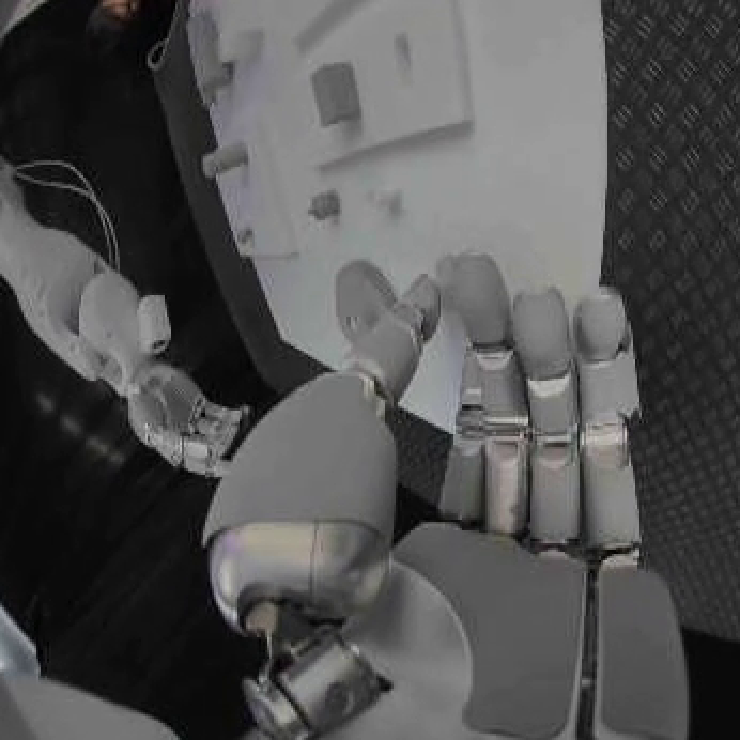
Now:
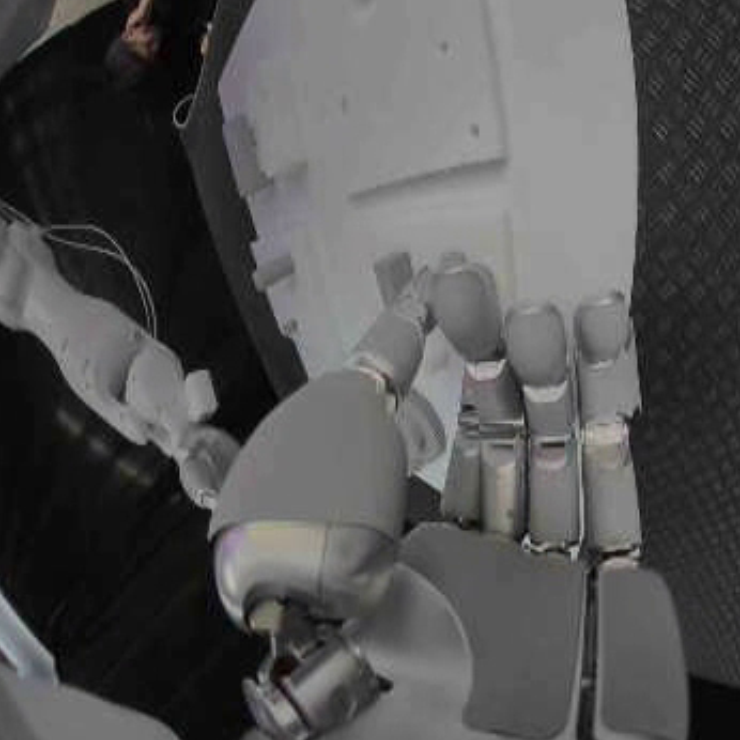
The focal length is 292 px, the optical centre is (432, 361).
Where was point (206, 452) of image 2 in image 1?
[160, 391]
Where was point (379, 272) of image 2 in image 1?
[316, 82]
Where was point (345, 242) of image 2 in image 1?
[294, 100]
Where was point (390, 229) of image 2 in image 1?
[334, 54]
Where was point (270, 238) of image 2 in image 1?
[228, 140]
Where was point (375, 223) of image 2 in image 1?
[321, 59]
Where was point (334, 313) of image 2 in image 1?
[284, 195]
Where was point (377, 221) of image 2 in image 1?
[323, 57]
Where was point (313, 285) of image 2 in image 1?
[265, 171]
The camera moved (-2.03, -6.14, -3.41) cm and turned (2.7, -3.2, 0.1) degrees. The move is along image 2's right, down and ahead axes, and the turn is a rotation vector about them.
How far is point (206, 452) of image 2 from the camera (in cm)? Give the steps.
Match in image 1: (160, 391)
Lens distortion: too large to triangulate
Estimated depth ≈ 31.5 cm
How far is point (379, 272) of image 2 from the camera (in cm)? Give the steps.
Match in image 1: (316, 82)
Lens distortion: too large to triangulate
Estimated depth ≈ 14.7 cm
